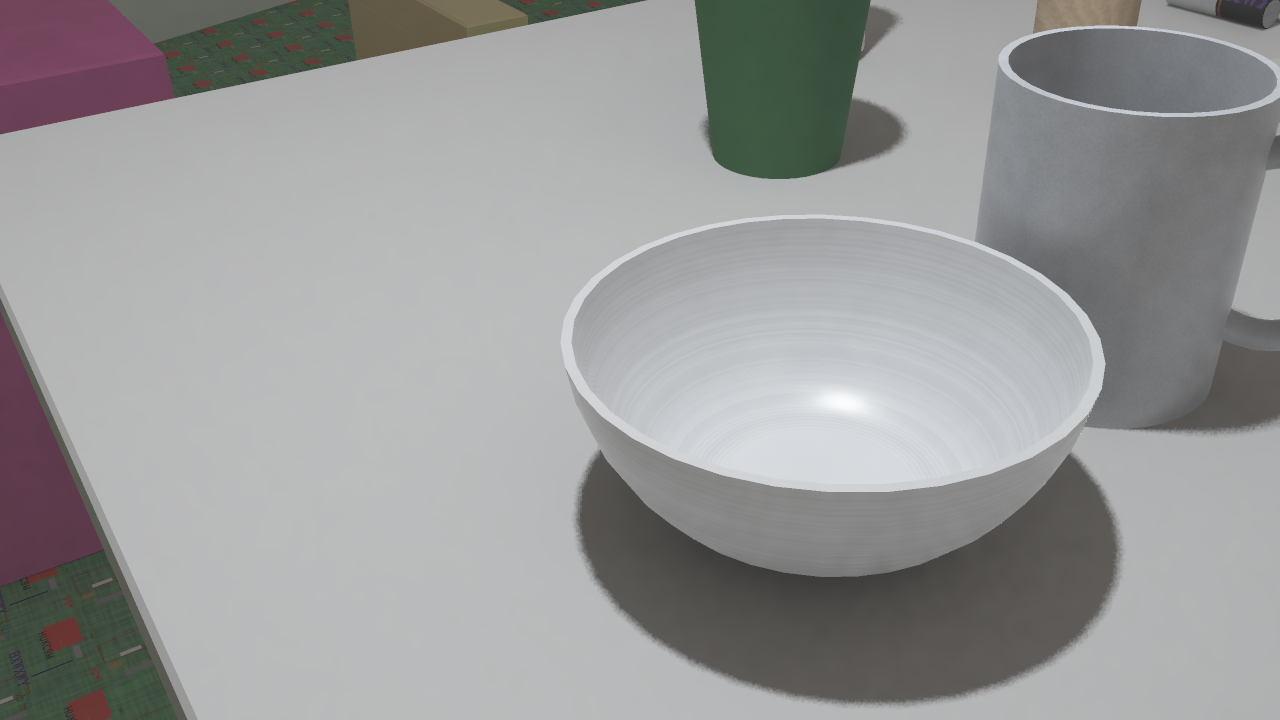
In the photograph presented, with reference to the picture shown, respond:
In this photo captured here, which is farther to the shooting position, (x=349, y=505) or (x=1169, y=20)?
(x=1169, y=20)

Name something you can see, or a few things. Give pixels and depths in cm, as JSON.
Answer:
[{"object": "bowl", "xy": [830, 387], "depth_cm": 41.1}]

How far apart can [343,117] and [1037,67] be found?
37.1 centimetres

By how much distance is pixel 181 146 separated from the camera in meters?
0.626

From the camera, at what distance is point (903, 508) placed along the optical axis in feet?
0.957

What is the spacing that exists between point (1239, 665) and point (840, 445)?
0.127 meters

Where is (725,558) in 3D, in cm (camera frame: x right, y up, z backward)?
(2.4, -5.6, -35.6)

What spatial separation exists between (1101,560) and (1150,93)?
0.549 ft

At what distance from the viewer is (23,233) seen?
0.546 m

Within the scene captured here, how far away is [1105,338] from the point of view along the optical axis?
1.276 ft

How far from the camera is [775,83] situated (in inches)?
21.55

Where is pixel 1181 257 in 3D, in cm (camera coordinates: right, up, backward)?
(16.0, 3.0, -37.3)

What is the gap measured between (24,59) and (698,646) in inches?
59.86

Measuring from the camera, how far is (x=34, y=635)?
1690mm

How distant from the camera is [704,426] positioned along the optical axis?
0.398 m

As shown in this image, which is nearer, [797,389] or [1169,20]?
[797,389]

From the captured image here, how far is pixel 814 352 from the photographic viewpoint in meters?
0.414

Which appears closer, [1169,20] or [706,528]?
[706,528]
